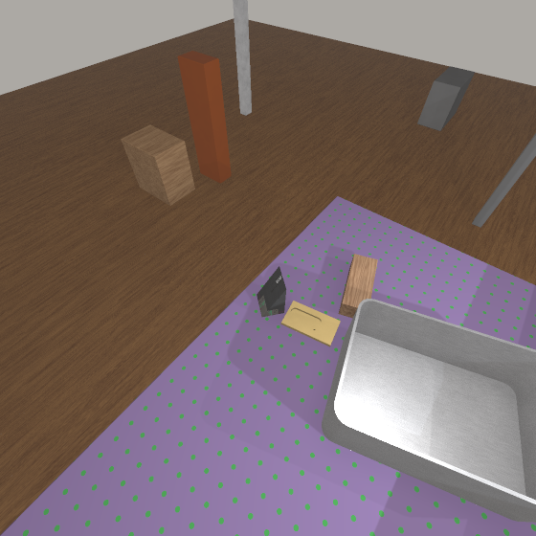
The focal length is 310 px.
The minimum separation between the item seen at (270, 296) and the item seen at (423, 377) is 5.5 inches.
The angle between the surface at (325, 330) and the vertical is 90°.
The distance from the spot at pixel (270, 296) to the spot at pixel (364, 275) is 8.8 inches.
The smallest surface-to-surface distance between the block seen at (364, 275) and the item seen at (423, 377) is 1.1 inches.
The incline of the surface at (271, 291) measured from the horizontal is 61°.
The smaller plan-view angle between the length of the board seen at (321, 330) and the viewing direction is 63°.
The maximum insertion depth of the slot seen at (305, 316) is 0.2 inches.
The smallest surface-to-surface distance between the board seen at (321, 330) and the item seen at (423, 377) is 0.8 inches.
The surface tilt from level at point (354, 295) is 0°.
